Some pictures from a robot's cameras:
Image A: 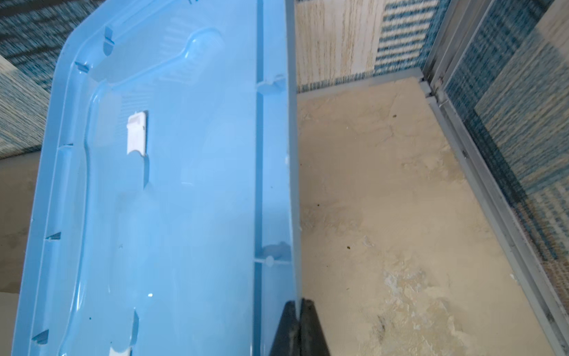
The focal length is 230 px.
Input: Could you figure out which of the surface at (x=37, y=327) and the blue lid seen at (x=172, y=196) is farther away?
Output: the surface at (x=37, y=327)
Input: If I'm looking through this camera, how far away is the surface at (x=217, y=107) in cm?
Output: ~14.0 centimetres
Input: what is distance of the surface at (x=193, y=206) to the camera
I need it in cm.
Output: ~13.5 centimetres
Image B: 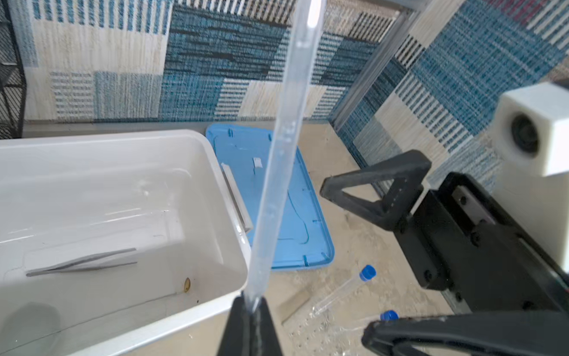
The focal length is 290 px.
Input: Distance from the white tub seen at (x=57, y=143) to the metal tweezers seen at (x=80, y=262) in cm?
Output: ~18.2 centimetres
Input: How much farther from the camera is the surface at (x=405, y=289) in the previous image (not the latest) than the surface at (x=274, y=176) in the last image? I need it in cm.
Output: 14.4 centimetres
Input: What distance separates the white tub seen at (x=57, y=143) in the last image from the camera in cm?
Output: ~31.7 centimetres
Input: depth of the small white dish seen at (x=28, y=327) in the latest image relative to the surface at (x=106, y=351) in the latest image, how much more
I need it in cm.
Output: ~9.2 centimetres
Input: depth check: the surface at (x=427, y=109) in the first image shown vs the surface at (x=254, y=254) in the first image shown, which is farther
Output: the surface at (x=427, y=109) in the first image shown
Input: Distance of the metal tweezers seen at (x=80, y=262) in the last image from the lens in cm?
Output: ~40.9 centimetres
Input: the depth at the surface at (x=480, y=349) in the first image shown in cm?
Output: ~19.8 centimetres
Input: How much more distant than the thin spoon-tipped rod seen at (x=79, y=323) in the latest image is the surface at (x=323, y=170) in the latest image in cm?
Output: ~40.3 centimetres
